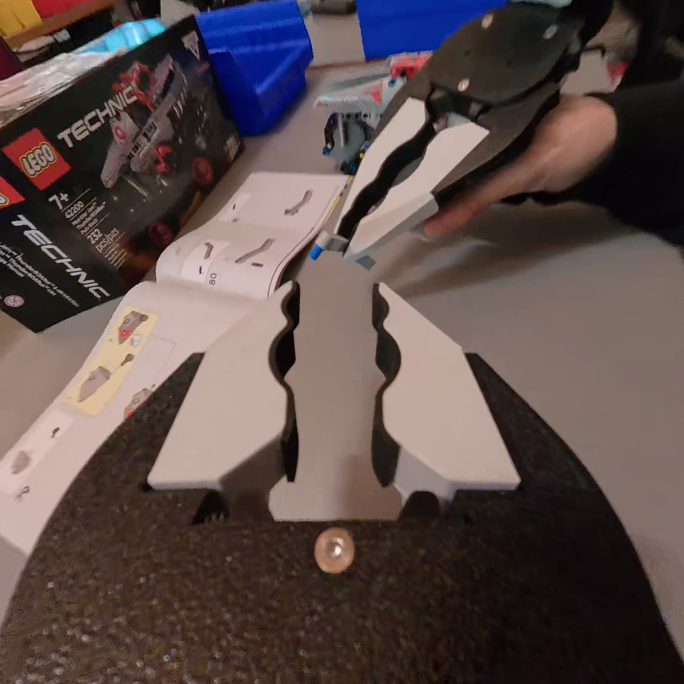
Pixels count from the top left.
Camera-to-pixel [361, 314] range, in cm? No need to be exact. -> Pixel [361, 314] sits about 25 cm away.
How far does pixel [250, 114] lie from the point of view of this shot, in cm? No need to be exact. -> 42 cm, roughly.
If I drew a straight line from pixel [440, 204] to pixel [154, 436], how long would it be, in cm? No need to be exact. -> Around 18 cm, point to point.
